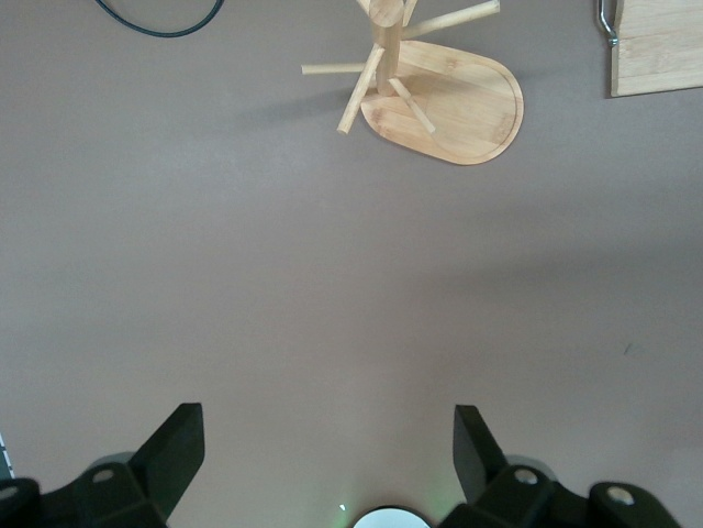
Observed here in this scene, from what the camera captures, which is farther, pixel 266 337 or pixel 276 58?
pixel 266 337

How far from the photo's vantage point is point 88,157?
0.615m

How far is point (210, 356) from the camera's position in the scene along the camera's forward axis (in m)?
0.673

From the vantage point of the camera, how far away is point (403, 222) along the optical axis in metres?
0.610

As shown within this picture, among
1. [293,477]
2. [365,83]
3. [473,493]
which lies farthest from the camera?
[293,477]

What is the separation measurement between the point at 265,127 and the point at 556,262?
1.492 ft

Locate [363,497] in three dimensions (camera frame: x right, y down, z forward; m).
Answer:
(0.013, 0.385, 0.714)

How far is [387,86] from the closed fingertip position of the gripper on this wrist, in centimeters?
44.0

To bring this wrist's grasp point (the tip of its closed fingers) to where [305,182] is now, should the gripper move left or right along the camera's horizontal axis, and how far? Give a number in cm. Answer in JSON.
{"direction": "left", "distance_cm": 5.9}

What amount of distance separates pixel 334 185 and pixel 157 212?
266 mm

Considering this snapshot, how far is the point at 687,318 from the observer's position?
24.20 inches

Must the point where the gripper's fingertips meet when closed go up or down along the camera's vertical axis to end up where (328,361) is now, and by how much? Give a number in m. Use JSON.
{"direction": "down", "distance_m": 0.081}

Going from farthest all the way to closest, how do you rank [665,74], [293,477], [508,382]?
[293,477] → [508,382] → [665,74]

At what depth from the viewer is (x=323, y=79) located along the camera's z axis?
1.886ft

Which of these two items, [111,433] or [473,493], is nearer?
[473,493]

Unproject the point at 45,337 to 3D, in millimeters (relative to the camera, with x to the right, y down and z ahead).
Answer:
(-500, 110, 682)

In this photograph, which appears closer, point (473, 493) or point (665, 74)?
point (473, 493)

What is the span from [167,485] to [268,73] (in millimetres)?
564

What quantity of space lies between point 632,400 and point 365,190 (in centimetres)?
51.8

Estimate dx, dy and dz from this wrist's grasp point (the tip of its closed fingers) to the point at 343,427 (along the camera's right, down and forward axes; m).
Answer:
(-0.009, 0.194, 0.523)

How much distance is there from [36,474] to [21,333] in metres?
0.264

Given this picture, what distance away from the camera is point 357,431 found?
68.7 cm

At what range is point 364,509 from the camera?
2.356ft

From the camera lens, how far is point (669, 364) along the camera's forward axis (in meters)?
0.631

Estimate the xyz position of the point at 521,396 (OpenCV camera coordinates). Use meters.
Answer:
(0.257, 0.198, 0.656)

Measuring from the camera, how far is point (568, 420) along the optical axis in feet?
2.166

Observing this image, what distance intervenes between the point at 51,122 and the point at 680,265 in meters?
0.923
